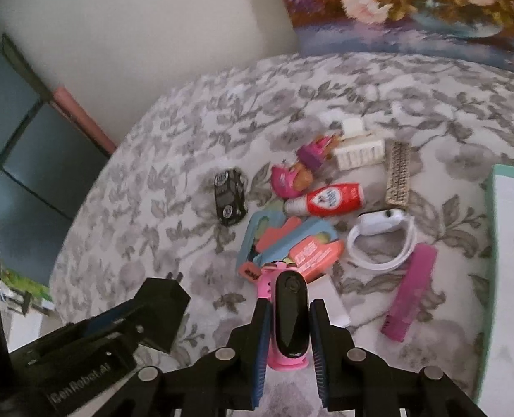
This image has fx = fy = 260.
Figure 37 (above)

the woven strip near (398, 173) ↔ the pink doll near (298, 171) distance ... 97mm
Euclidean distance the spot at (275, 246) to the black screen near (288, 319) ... 96mm
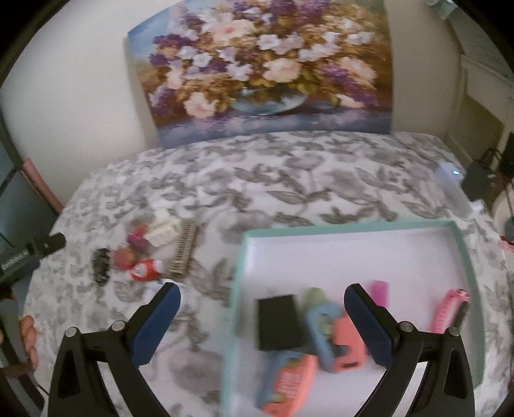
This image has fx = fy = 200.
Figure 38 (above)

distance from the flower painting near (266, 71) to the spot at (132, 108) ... 437mm
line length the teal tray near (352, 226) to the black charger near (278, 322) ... 131mm
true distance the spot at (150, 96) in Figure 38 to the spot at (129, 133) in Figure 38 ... 219mm
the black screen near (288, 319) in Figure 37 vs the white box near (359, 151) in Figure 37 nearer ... the black screen
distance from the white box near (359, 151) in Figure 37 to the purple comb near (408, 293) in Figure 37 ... 141mm
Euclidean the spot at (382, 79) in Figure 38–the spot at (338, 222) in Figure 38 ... 336mm
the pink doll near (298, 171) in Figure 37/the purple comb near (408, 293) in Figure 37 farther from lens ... the pink doll
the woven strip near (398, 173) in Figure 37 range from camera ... 212mm
